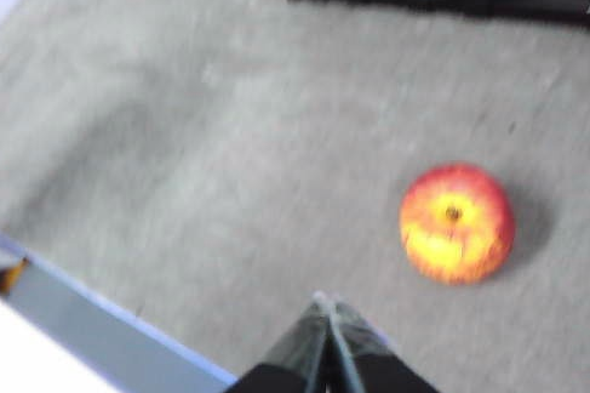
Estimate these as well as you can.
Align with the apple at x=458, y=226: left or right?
right
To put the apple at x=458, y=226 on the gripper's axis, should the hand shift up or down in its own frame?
down
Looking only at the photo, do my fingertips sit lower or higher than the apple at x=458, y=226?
lower
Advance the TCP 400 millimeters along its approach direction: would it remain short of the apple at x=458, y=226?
no
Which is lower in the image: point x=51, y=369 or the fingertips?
point x=51, y=369
